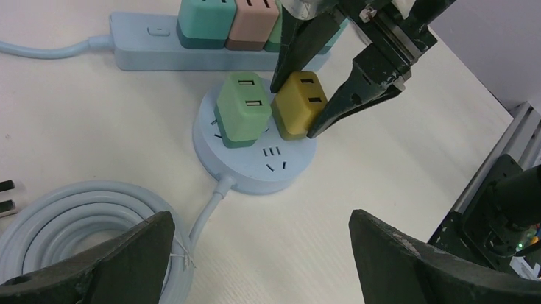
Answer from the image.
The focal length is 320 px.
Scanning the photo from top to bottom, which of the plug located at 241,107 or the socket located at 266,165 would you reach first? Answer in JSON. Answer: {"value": "the plug"}
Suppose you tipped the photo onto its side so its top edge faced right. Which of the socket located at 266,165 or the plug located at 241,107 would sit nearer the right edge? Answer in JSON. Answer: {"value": "the plug"}
